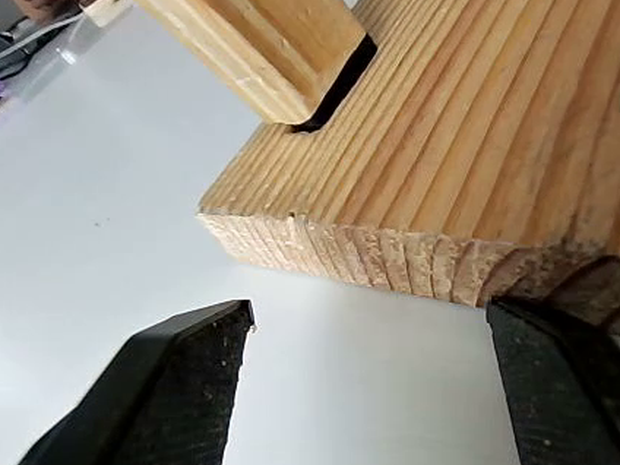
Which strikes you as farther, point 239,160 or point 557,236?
point 239,160

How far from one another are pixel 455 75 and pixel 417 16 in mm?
45

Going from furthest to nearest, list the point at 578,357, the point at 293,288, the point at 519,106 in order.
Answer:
1. the point at 293,288
2. the point at 519,106
3. the point at 578,357

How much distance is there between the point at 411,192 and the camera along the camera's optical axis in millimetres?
102

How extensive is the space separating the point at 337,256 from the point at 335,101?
5.5cm

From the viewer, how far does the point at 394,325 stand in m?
0.112

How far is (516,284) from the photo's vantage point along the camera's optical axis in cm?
8.7

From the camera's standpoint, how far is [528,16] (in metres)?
0.122

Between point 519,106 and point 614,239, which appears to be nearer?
point 614,239

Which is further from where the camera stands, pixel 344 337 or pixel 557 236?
pixel 344 337

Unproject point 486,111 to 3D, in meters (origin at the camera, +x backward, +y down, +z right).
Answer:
(-0.106, -0.029, 0.042)

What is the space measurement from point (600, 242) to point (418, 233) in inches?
1.34

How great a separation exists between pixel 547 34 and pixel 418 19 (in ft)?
0.171

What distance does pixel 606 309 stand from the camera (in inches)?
3.08

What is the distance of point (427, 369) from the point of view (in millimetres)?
99

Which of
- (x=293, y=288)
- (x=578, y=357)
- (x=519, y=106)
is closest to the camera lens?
(x=578, y=357)

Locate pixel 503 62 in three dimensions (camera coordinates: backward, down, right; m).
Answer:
(-0.115, -0.043, 0.050)

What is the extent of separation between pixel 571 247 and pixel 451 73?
7.0 centimetres

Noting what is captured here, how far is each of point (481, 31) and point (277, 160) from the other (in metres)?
0.070

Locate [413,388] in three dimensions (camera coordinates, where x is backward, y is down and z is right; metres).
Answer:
(-0.098, 0.036, 0.024)

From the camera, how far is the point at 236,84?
0.145 m

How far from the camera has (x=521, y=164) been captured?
8.9cm

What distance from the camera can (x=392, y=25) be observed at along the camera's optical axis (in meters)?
0.161
